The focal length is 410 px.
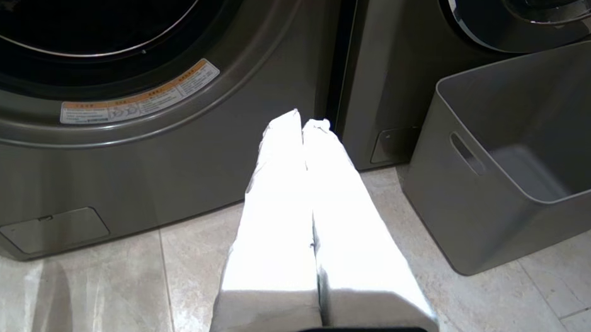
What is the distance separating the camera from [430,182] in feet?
2.578

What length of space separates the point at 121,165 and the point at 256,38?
11.46 inches

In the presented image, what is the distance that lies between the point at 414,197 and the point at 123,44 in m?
0.627

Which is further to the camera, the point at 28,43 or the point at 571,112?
the point at 571,112

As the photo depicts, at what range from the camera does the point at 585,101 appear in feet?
2.709

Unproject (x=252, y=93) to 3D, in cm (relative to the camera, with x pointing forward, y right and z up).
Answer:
(63.8, -6.9, 11.4)

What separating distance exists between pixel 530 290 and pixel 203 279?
605mm

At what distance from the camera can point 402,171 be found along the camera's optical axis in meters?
0.952

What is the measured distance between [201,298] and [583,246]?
751 millimetres

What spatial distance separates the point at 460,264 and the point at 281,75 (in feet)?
1.585

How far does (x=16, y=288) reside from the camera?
73.3 centimetres

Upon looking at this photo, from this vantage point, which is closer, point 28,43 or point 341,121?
point 28,43

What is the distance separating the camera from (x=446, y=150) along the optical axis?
702mm

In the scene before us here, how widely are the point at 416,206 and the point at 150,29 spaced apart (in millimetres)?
617

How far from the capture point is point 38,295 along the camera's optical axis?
28.69 inches

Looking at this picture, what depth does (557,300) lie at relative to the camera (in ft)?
2.590

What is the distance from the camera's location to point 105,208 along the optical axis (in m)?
0.697

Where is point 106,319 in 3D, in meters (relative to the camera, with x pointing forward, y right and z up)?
(0.715, -0.338, -0.273)

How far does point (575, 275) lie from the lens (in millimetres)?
820

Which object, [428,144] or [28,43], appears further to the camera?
[428,144]

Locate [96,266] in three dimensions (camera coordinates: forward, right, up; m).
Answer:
(0.769, -0.386, -0.194)
